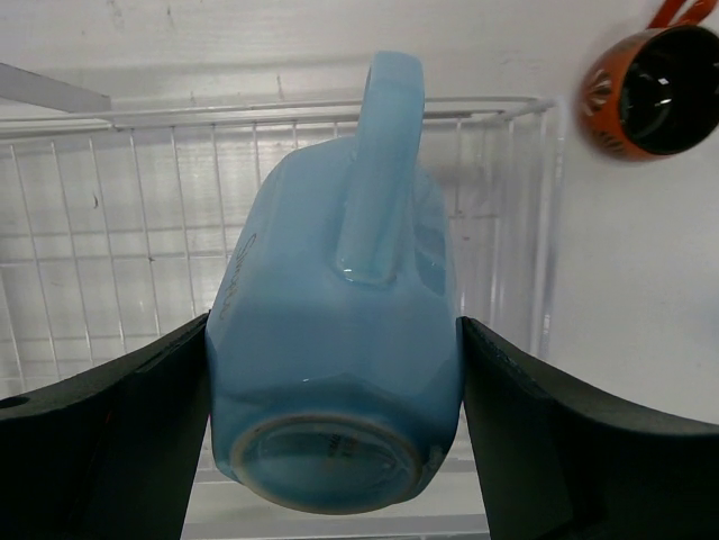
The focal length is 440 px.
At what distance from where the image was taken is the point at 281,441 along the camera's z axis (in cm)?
10.4

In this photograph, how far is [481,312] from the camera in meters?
0.357

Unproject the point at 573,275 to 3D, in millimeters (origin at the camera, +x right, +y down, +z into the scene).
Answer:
(172, 2, 350)

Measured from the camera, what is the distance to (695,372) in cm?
37.0

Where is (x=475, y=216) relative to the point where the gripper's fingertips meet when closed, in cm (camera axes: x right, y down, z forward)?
(9.7, -6.1, 19.0)

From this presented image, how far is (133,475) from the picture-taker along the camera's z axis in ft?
0.295

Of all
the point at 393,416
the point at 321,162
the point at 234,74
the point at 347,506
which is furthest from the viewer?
the point at 234,74

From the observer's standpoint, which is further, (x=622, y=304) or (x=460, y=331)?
(x=622, y=304)

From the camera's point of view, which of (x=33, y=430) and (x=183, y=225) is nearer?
(x=33, y=430)

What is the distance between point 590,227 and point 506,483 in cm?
29.5

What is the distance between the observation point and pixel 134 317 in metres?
0.357

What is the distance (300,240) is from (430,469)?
2.61 inches

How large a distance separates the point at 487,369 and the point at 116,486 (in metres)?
0.087

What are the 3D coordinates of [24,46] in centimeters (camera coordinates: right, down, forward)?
(-23.7, -16.0, 30.9)

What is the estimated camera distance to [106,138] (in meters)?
0.324

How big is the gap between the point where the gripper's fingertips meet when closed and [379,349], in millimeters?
51

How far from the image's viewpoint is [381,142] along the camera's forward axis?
0.354 feet

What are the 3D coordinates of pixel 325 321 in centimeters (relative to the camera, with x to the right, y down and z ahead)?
(-0.7, 1.1, 10.0)

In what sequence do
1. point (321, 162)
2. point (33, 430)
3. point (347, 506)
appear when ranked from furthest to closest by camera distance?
point (321, 162) → point (347, 506) → point (33, 430)

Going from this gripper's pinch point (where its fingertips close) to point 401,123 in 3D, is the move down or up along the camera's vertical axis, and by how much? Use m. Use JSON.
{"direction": "up", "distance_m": 0.055}

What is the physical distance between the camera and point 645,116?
305 millimetres

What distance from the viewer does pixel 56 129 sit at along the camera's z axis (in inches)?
12.62

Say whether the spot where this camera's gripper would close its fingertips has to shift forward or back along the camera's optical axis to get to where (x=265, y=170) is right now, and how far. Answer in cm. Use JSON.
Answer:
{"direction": "forward", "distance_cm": 18.1}

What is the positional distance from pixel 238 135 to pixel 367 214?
0.253 meters

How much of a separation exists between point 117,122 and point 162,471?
0.977 feet

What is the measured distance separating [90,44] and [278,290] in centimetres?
31.4

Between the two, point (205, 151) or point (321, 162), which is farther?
point (205, 151)
